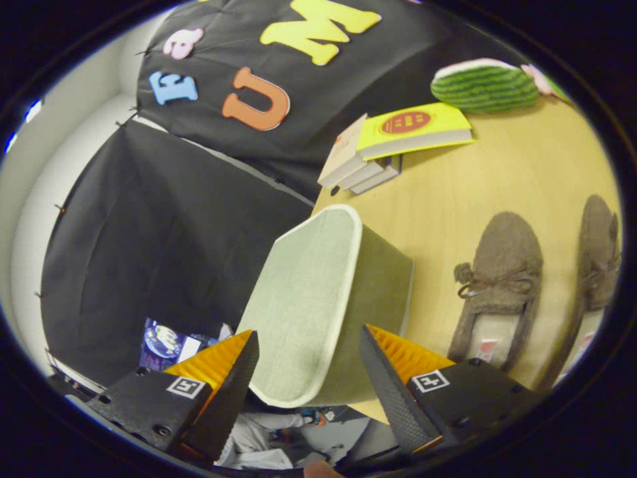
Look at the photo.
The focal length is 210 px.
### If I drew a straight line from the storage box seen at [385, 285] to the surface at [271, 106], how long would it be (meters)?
They're about 0.830 m apart.

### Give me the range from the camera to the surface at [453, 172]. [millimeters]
Close to 346 mm.

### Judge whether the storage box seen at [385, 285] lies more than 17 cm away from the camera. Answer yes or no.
yes

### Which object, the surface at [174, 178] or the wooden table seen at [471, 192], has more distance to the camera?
The surface at [174, 178] sits farther back.

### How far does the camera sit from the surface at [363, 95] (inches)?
It's about 21.5 in away.

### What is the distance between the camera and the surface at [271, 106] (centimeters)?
The depth is 67.3 cm.

